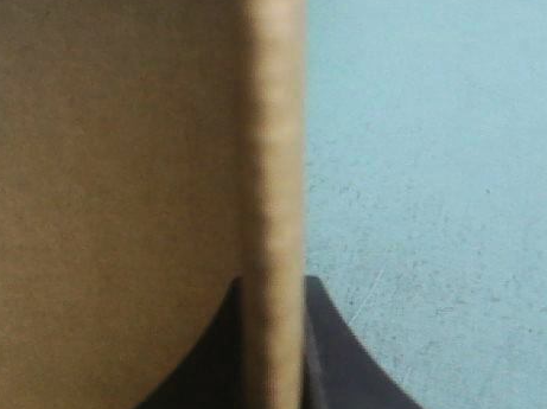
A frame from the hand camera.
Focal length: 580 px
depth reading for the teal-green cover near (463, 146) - 0.403m.
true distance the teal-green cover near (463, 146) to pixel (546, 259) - 0.089m.
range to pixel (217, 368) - 0.085m.
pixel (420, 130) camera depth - 0.406m.
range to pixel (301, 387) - 0.084m.
